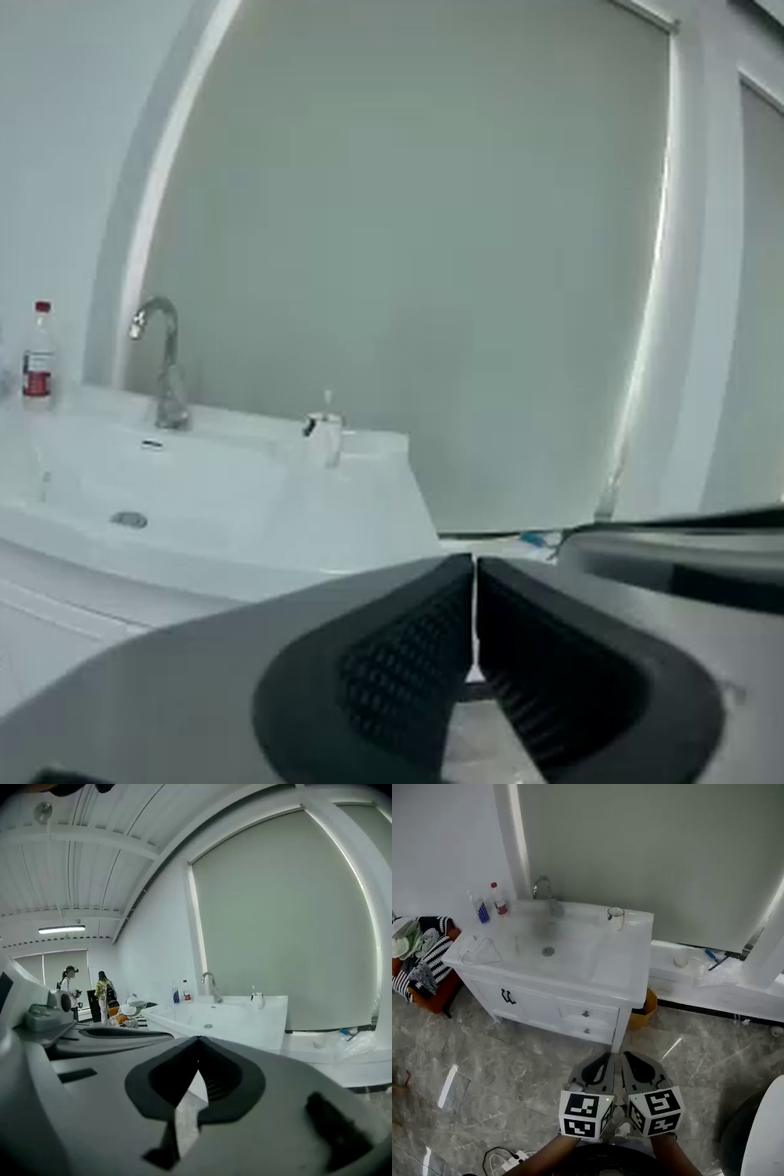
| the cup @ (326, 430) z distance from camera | 735 mm |
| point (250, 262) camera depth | 970 mm |
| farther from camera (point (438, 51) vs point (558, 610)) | point (438, 51) |
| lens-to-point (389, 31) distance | 903 mm |
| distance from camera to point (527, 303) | 1059 mm |
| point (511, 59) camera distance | 945 mm |
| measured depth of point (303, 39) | 886 mm |
